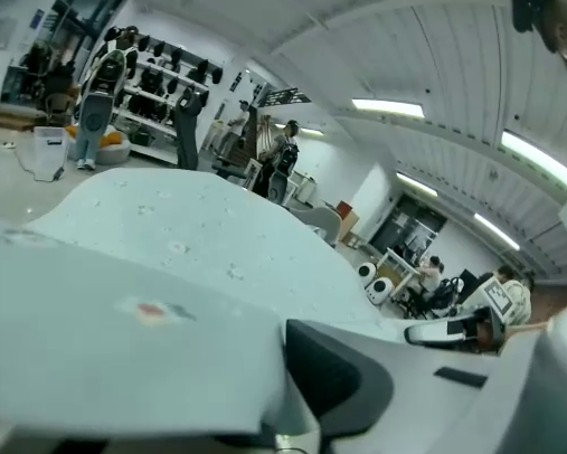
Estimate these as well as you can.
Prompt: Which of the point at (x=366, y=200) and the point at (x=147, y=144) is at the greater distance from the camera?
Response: The point at (x=366, y=200)

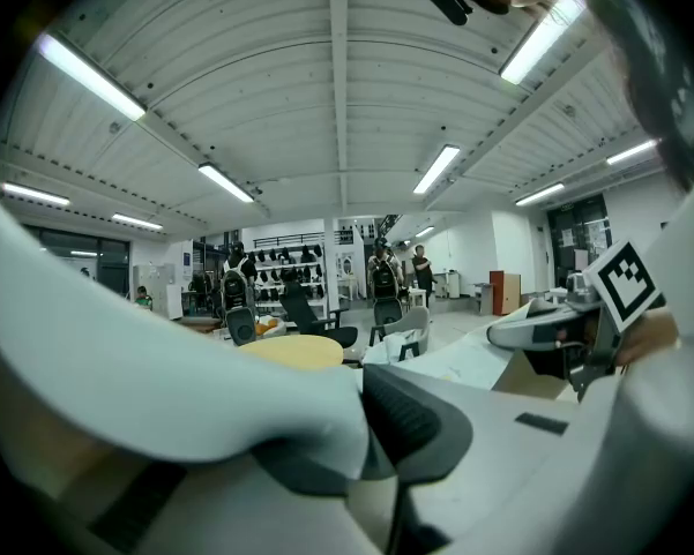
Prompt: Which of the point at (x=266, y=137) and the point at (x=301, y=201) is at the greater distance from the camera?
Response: The point at (x=301, y=201)

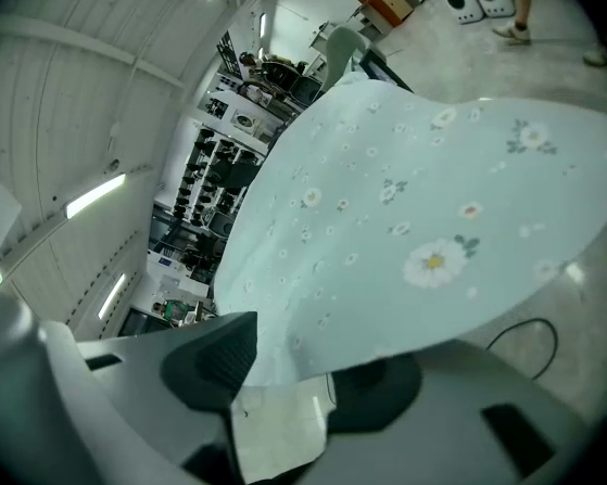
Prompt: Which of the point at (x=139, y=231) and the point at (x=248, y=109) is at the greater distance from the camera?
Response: The point at (x=248, y=109)

